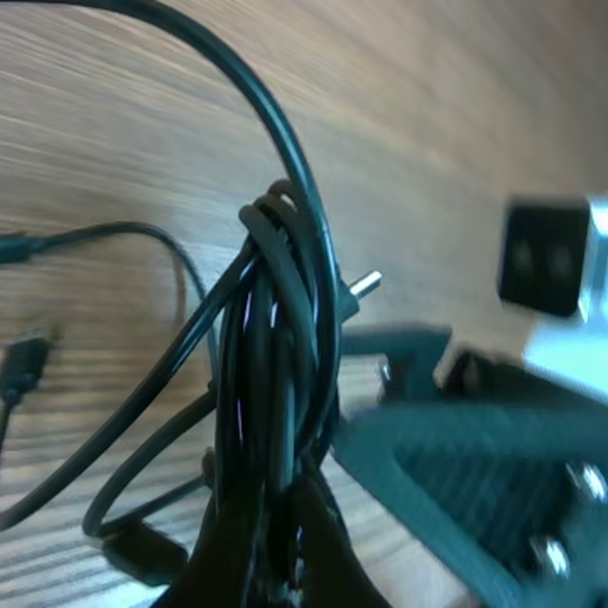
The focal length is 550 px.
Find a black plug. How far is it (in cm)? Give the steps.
Pixel: (19, 374)
Edges: (7, 406), (37, 325)
Size in pixels = √((37 − 7)² + (406 − 325)²) = 86 px
Real size ≈ 2.9 cm
Depth = focal length × real size ÷ size in pixels = 550 × 2.9 ÷ 86 = 18.5 cm
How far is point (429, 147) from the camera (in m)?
0.381
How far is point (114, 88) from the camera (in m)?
0.212
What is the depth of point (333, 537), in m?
0.069
